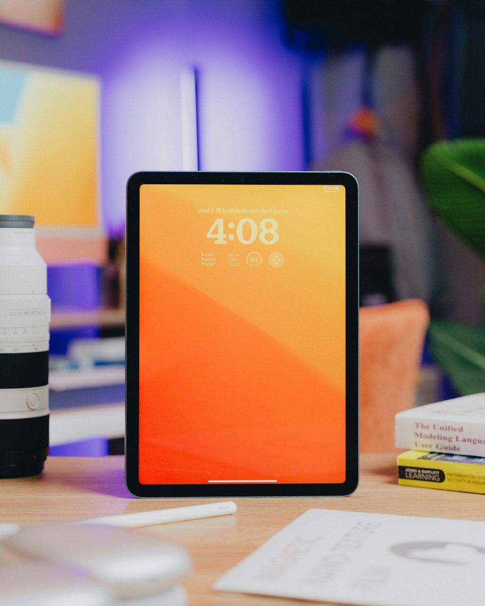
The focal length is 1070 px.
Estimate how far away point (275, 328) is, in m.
0.862
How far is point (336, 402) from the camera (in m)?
0.862
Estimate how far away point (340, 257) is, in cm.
86.7
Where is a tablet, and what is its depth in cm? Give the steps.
Position in the image: (242, 334)
Endpoints: (242, 174), (242, 494)
Apparent size = 494 - 174 = 320 px
Physical size ≈ 25.7 cm
Distance = focal length · physical size / apparent size = 1070 · 25.7 / 320 = 85.9 cm
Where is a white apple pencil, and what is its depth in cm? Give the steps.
Position in the image: (166, 515)
Endpoints: (77, 522), (236, 508)
Apparent size = √((236 - 77)² + (522 - 508)²) = 160 px
Physical size ≈ 11.6 cm
Distance = focal length · physical size / apparent size = 1070 · 11.6 / 160 = 77.6 cm
